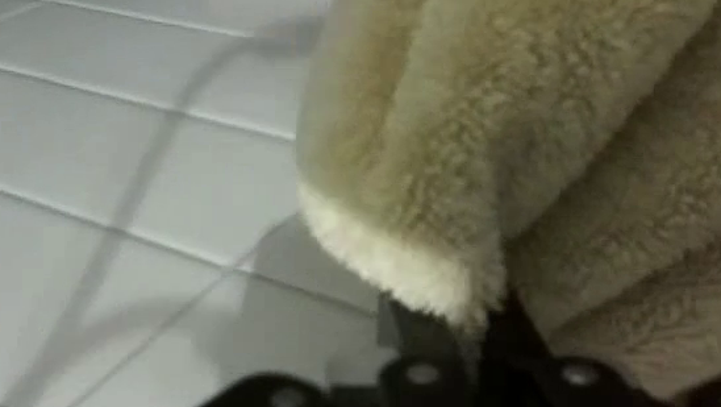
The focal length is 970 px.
Is pixel 449,316 more remote from the camera than pixel 463,398?
Yep
How far into the scene is pixel 484,341, counting from the camera?
150 millimetres
As seen in the photo, which lies farther from the camera: pixel 271,117 or pixel 161,227?
Pixel 271,117
If I'm looking through this camera, how far away is pixel 344,314?
250 millimetres
Camera-to-pixel 29,261 range?
274 millimetres
Measure the straight-line distance from pixel 271,117 to pixel 29,261.
108 millimetres
Please compute the straight-line distance between pixel 484,341 and pixel 344,314.
103 millimetres
